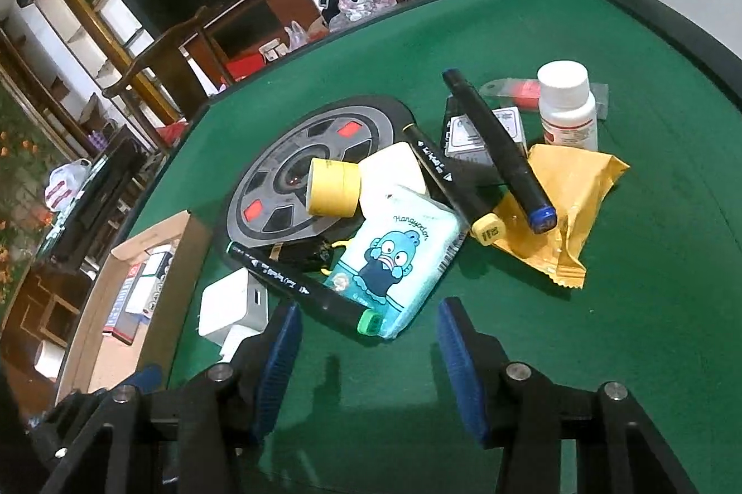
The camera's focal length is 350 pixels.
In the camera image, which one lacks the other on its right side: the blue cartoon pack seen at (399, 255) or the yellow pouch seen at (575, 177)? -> the yellow pouch
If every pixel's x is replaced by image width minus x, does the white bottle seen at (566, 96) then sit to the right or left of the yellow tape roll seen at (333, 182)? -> left
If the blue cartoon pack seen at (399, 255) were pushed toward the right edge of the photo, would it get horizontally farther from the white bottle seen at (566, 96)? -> no
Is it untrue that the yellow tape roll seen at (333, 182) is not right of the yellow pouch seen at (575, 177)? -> no
